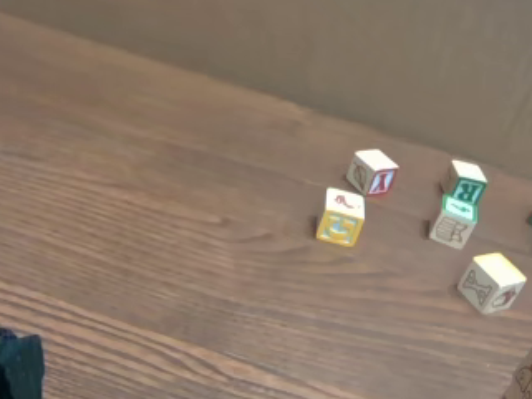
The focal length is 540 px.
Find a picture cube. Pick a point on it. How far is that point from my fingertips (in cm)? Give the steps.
Where the fingertips would meet: pixel (283, 361), depth ~ 9.5 cm
Picture cube: pixel (491, 285), depth ~ 38.1 cm
Forward = object depth - fingertip depth = 38.1 - 9.5 = 28.6 cm
Right of the fingertips ~ 14.4 cm
Down from the fingertips ~ 4.7 cm
Straight-line distance = sqrt(forward**2 + right**2 + down**2) = sqrt(28.6**2 + 14.4**2 + 4.7**2) = 32.4 cm
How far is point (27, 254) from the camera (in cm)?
32.4
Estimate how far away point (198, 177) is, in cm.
44.3
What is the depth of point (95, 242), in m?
0.347
